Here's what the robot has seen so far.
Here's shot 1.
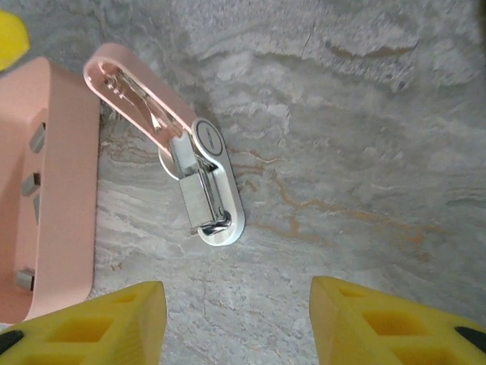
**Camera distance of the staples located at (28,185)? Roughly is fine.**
11in

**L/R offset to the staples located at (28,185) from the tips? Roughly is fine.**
left by 7in

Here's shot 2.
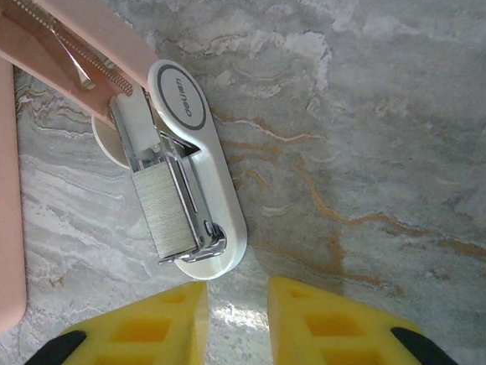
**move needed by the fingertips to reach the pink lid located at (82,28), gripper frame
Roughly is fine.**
left by 1in, up by 3in, forward by 0in

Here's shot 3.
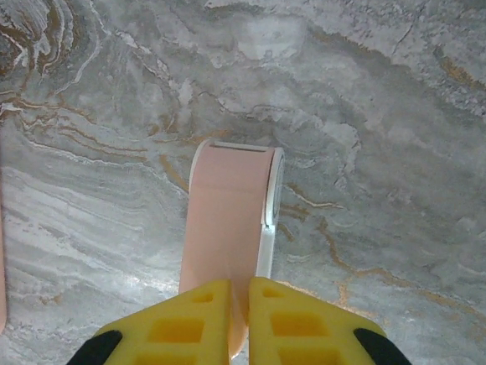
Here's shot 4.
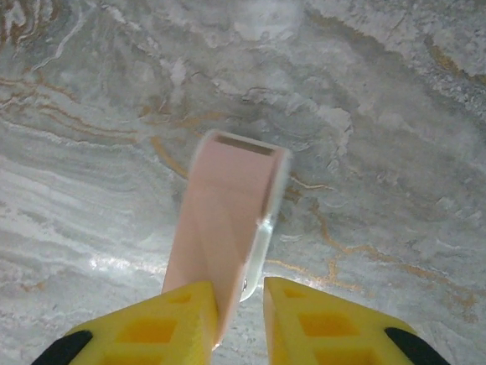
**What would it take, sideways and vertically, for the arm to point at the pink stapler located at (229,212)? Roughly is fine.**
left by 0in, up by 1in

